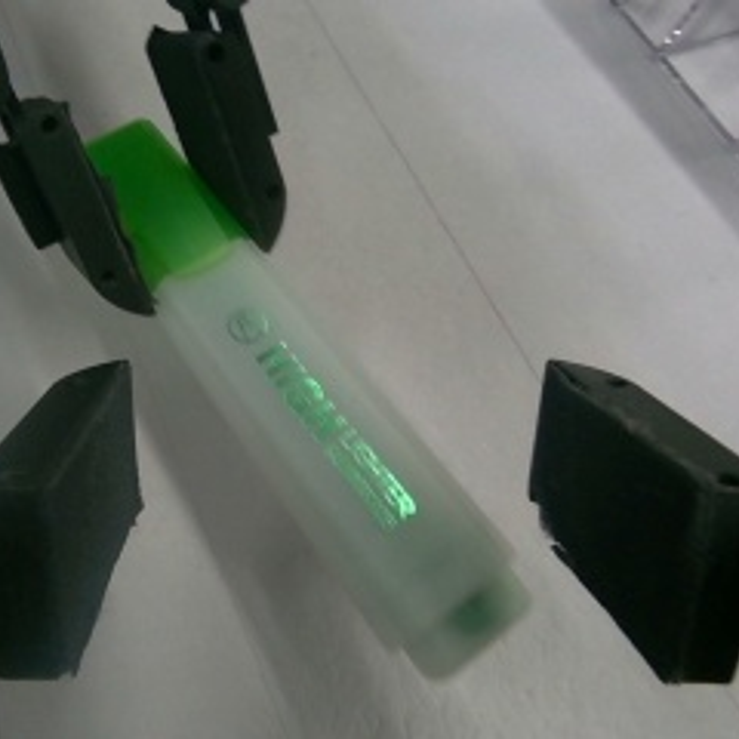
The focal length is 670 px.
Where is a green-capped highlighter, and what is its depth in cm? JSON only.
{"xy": [414, 552], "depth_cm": 10.3}
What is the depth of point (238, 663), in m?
0.138
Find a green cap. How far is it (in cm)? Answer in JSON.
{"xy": [180, 223], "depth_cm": 13.1}
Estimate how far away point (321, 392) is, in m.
0.114
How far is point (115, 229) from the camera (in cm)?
11.5
